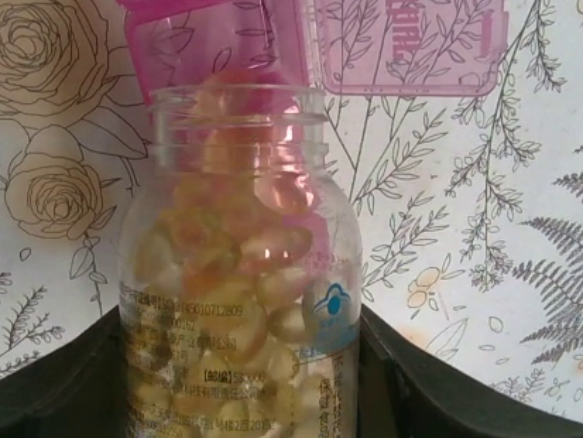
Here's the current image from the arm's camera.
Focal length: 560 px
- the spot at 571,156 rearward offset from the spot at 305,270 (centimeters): 10.1
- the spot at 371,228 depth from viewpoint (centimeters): 18.9
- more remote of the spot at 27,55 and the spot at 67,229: spot at 67,229
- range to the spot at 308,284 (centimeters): 9.9
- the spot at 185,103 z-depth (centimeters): 9.9
